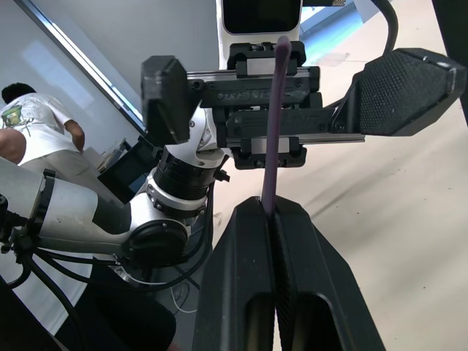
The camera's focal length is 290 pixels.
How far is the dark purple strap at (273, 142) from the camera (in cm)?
7.7
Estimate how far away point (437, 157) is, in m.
0.266
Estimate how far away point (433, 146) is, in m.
0.279
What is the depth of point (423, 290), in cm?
19.2
